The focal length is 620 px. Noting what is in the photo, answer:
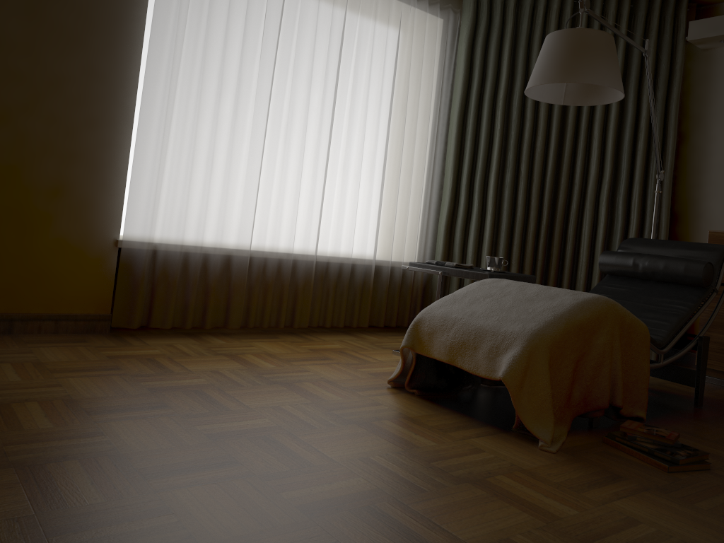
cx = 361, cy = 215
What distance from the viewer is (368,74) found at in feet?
13.1

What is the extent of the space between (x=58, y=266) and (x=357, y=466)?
77.7 inches

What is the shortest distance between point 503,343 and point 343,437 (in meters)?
0.68

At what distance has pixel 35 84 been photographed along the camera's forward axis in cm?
292

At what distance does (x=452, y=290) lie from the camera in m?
4.34

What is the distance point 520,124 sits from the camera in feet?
14.2

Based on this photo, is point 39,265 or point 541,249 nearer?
point 39,265

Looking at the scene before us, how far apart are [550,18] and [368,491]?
3664 millimetres

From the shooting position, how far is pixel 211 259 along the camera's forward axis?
341cm

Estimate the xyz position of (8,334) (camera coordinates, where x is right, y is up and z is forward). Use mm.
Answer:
(-1637, -551, 2895)

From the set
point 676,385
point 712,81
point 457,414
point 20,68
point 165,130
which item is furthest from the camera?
point 712,81

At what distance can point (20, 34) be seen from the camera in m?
2.87

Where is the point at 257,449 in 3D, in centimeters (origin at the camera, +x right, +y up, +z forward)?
(-30, -68, 180)

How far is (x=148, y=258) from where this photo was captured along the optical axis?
3.18 meters

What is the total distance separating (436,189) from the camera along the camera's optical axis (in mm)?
4426

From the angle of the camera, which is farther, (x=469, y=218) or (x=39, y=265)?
(x=469, y=218)

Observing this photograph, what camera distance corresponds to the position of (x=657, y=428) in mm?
2232

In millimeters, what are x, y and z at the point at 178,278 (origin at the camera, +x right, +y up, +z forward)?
(-964, -330, 3279)

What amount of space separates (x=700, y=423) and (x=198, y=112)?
2.79m

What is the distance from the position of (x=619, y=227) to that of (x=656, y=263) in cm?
104

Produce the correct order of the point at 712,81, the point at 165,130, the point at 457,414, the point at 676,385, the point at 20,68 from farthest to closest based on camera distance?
1. the point at 712,81
2. the point at 676,385
3. the point at 165,130
4. the point at 20,68
5. the point at 457,414

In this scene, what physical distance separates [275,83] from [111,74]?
0.90 m

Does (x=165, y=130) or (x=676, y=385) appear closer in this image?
(x=165, y=130)
